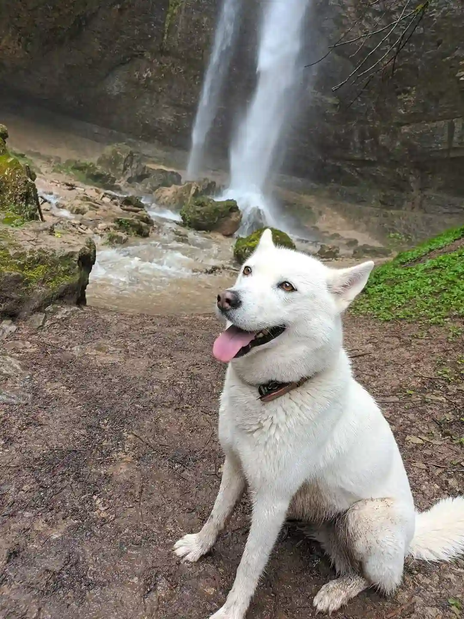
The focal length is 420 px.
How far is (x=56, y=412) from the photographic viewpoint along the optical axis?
333 centimetres

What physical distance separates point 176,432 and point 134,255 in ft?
27.0

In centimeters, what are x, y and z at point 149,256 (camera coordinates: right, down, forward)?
(-221, -142, 1116)

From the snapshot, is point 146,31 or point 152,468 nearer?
point 152,468

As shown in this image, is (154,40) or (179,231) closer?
(179,231)

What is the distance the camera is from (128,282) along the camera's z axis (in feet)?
30.4

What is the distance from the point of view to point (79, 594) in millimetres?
2041

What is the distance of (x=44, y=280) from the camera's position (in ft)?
17.0

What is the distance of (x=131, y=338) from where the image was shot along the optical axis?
5.16m

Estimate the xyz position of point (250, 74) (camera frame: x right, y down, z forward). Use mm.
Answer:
(977, -12293, 21734)

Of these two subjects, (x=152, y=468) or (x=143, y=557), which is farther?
(x=152, y=468)

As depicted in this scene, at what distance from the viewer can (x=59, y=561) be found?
7.14 ft

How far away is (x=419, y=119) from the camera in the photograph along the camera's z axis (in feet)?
62.4

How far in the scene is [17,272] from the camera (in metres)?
4.93

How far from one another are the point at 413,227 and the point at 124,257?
14187 millimetres

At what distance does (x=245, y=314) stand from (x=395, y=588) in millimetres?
1711

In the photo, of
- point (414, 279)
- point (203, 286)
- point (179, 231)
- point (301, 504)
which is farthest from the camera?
point (179, 231)

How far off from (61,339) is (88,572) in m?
2.93

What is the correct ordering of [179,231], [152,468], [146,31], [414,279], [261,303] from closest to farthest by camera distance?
1. [261,303]
2. [152,468]
3. [414,279]
4. [179,231]
5. [146,31]

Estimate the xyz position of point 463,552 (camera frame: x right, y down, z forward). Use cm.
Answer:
(130, 136, 234)

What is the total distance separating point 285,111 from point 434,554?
22812mm

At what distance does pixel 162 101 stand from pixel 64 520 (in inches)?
938

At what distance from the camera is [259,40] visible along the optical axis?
21078 mm
